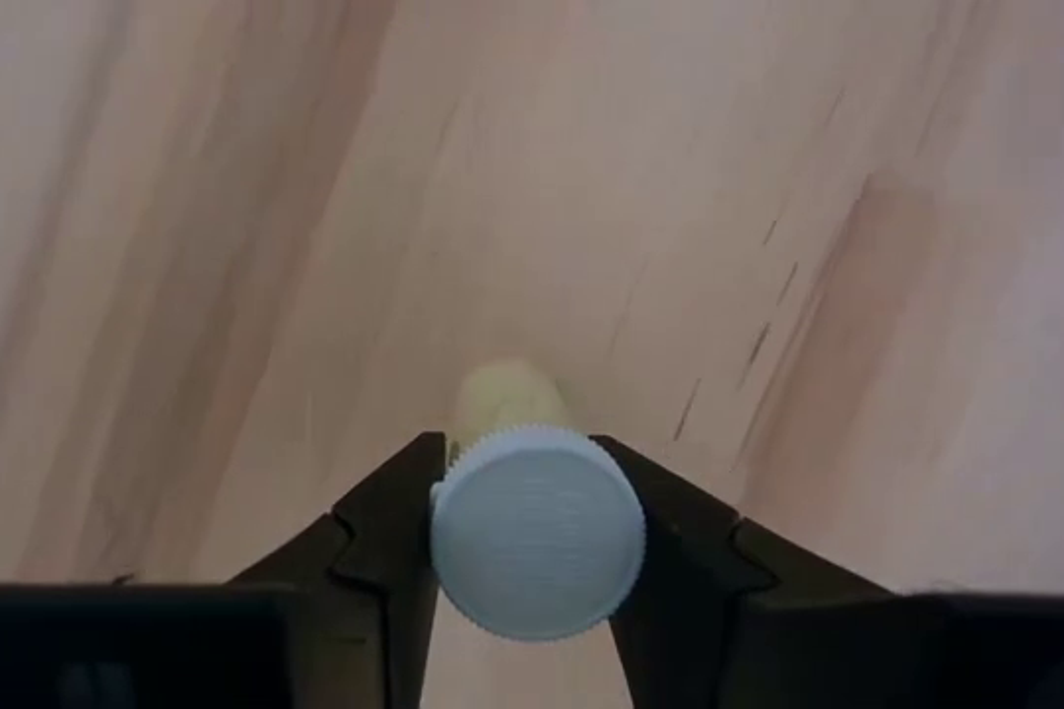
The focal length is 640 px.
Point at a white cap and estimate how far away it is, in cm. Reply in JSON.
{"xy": [538, 532], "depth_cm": 7.8}
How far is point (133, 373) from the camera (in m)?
0.134
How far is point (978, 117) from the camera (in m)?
0.146
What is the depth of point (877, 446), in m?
0.153
